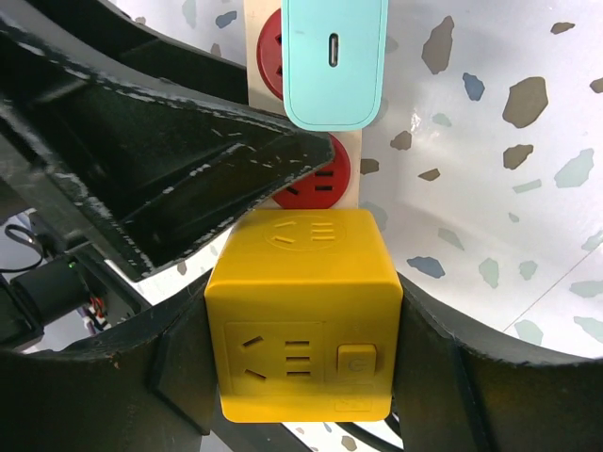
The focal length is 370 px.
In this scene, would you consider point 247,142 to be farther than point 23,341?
No

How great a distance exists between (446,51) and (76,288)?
43.6cm

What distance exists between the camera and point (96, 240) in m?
0.114

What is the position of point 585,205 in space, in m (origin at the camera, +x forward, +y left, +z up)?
(0.144, -0.109, 0.010)

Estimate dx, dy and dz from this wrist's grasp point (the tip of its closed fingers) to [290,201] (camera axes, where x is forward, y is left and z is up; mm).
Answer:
(6, 6, 31)

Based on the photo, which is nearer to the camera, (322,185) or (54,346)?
(322,185)

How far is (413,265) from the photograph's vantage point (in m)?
0.198

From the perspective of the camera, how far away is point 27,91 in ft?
0.300

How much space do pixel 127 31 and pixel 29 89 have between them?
80mm

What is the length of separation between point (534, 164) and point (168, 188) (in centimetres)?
14.0

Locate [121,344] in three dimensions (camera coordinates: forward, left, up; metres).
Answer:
(0.074, 0.038, -0.023)

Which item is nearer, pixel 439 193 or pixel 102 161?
pixel 102 161

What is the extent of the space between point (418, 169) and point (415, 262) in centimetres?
5.1

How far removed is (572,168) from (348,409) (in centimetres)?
12.3

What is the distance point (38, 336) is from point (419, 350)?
1.403ft

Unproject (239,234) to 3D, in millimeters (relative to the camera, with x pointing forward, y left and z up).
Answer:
(134, 25, -1)

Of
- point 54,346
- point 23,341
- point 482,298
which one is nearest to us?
point 482,298

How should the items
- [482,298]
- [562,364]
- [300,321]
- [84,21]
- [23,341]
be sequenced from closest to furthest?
[562,364] < [300,321] < [84,21] < [482,298] < [23,341]

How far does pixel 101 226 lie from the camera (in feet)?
0.367

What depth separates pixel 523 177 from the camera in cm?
15.2

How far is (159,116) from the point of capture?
0.110 m

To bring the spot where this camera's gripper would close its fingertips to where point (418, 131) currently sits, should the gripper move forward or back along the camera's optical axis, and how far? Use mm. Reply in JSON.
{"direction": "forward", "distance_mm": 18}

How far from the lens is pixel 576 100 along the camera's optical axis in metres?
0.133

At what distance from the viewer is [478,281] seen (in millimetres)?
181

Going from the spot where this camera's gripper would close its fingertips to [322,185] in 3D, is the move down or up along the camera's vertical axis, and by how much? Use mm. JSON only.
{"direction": "up", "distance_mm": 37}

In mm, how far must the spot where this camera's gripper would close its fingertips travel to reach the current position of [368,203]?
67

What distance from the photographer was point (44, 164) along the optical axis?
9.8 centimetres
